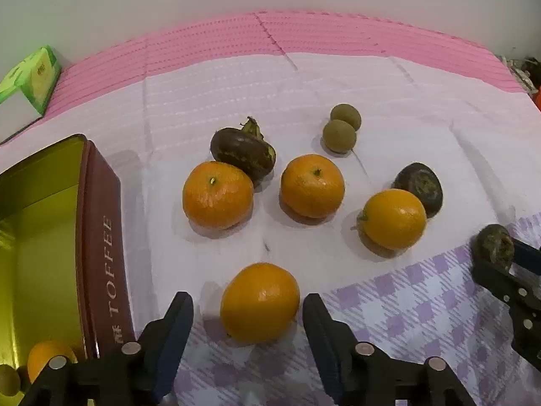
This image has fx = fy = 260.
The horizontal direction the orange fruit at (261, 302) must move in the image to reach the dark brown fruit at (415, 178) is right.
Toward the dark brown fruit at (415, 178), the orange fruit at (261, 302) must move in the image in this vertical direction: up.
